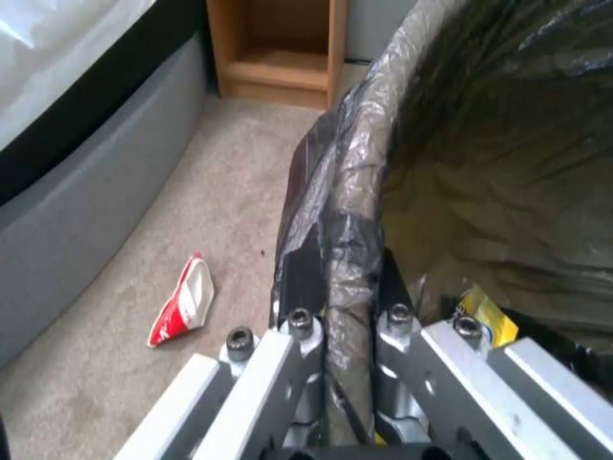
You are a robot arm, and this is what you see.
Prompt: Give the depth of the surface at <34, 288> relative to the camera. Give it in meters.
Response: 0.531 m from the camera.

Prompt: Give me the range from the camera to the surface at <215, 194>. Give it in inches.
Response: Its depth is about 32.1 in.

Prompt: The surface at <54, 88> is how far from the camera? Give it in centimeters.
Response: 49.6 cm.

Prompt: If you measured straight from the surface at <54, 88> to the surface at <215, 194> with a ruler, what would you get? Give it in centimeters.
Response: Best guess: 37.5 cm.

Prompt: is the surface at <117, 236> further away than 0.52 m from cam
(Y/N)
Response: Y.

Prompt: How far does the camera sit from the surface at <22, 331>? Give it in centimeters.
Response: Looks like 53.4 cm.

